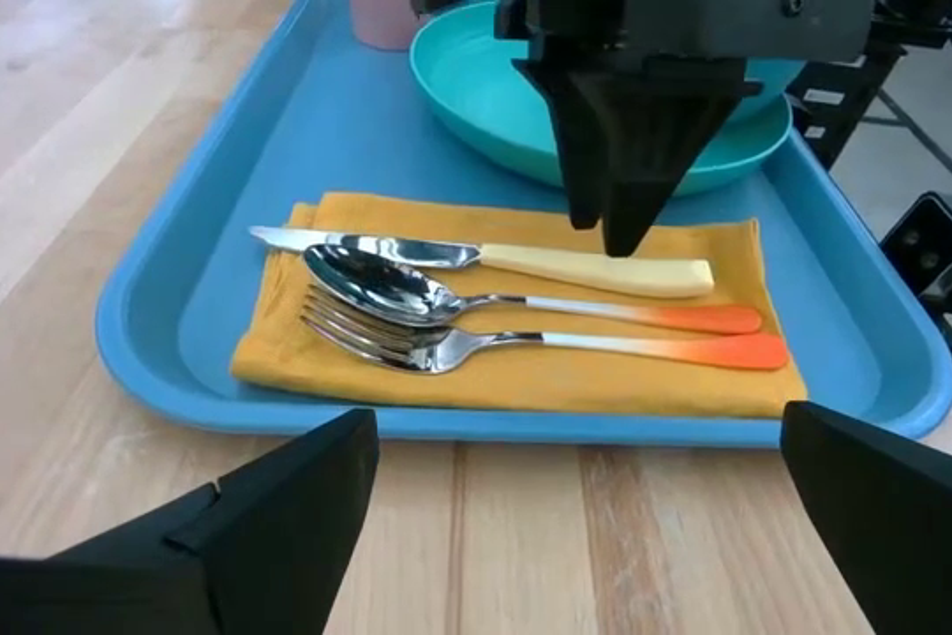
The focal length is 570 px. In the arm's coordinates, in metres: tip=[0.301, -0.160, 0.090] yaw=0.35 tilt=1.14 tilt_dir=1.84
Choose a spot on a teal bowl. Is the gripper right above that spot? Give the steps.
Teal bowl: pixel (485, 103)
Spot straight below the gripper: (494, 613)
Error right in the image: about -0.022 m
Error up in the image: about 0.325 m
Image right, in the arm's axes = (cos(yaw), sin(yaw)) = (cos(0.35), sin(0.35)) = (0.939, 0.343)
Image up, in the arm's axes = (-sin(yaw), cos(yaw)) = (-0.343, 0.939)
Move = error right * image right + error up * image up = -0.022 * (0.939, 0.343) + 0.325 * (-0.343, 0.939) = (-0.132, 0.298) m
Goal = tip + move = (0.301, -0.160) + (-0.132, 0.298) = (0.169, 0.138) m
Length of the move = sqrt((-0.132)^2 + 0.298^2) = 0.326 m
Lined up (within 0.02 m)? 0.326 >= 0.02, so no
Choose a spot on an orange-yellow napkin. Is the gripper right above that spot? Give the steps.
Orange-yellow napkin: pixel (524, 378)
Spot straight below the gripper: (494, 613)
Error right in the image: about 0.007 m
Error up in the image: about 0.086 m
Image right, in the arm's axes = (cos(yaw), sin(yaw)) = (cos(0.35), sin(0.35)) = (0.939, 0.343)
Image up, in the arm's axes = (-sin(yaw), cos(yaw)) = (-0.343, 0.939)
Move = error right * image right + error up * image up = 0.007 * (0.939, 0.343) + 0.086 * (-0.343, 0.939) = (-0.023, 0.083) m
Goal = tip + move = (0.301, -0.160) + (-0.023, 0.083) = (0.278, -0.077) m
Length of the move = sqrt((-0.023)^2 + 0.083^2) = 0.086 m
Lined up (within 0.02 m)? 0.086 >= 0.02, so no
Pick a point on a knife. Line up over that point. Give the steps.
Knife: pixel (637, 276)
Spot straight below the gripper: (494, 613)
Error right in the image: about 0.060 m
Error up in the image: about 0.149 m
Image right, in the arm's axes = (cos(yaw), sin(yaw)) = (cos(0.35), sin(0.35)) = (0.939, 0.343)
Image up, in the arm's axes = (-sin(yaw), cos(yaw)) = (-0.343, 0.939)
Move = error right * image right + error up * image up = 0.060 * (0.939, 0.343) + 0.149 * (-0.343, 0.939) = (0.005, 0.160) m
Goal = tip + move = (0.301, -0.160) + (0.005, 0.160) = (0.306, 0.000) m
Length of the move = sqrt(0.005^2 + 0.160^2) = 0.160 m
Lined up already (within 0.02 m)? 0.160 >= 0.02, so no
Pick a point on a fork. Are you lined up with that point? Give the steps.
Fork: pixel (415, 350)
Spot straight below the gripper: (494, 613)
Error right in the image: about -0.039 m
Error up in the image: about 0.094 m
Image right, in the arm's axes = (cos(yaw), sin(yaw)) = (cos(0.35), sin(0.35)) = (0.939, 0.343)
Image up, in the arm's axes = (-sin(yaw), cos(yaw)) = (-0.343, 0.939)
Move = error right * image right + error up * image up = -0.039 * (0.939, 0.343) + 0.094 * (-0.343, 0.939) = (-0.069, 0.075) m
Goal = tip + move = (0.301, -0.160) + (-0.069, 0.075) = (0.232, -0.085) m
Length of the move = sqrt((-0.069)^2 + 0.075^2) = 0.102 m
Lined up (within 0.02 m)? 0.102 >= 0.02, so no
